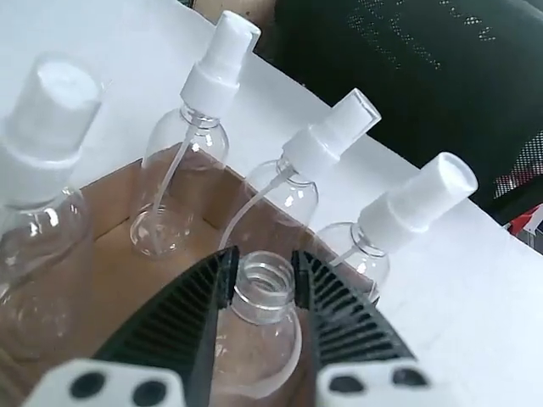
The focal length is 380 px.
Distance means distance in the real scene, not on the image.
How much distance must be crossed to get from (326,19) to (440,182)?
0.475m

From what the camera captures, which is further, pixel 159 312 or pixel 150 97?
pixel 150 97

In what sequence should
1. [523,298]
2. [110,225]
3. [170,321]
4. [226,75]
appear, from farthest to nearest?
[523,298] → [110,225] → [226,75] → [170,321]

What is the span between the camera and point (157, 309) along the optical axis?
0.100 m

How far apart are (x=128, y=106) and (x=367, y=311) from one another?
0.350 meters

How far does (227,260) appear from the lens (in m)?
0.129

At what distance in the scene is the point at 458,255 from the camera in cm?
40.5

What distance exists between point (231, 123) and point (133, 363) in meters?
0.376

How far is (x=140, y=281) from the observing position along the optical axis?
0.261 metres

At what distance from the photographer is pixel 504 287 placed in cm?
40.2

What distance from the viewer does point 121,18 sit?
48.5 centimetres

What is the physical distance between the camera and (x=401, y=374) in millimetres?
78

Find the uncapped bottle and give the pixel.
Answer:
(254,339)

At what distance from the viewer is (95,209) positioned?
0.829ft

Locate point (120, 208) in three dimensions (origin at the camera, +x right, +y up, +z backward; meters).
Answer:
(-0.112, -0.003, -0.271)

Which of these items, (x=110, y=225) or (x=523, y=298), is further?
(x=523, y=298)

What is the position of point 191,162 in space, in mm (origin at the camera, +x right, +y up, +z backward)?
(-50, 23, -218)

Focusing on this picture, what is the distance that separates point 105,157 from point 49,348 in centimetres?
16.6
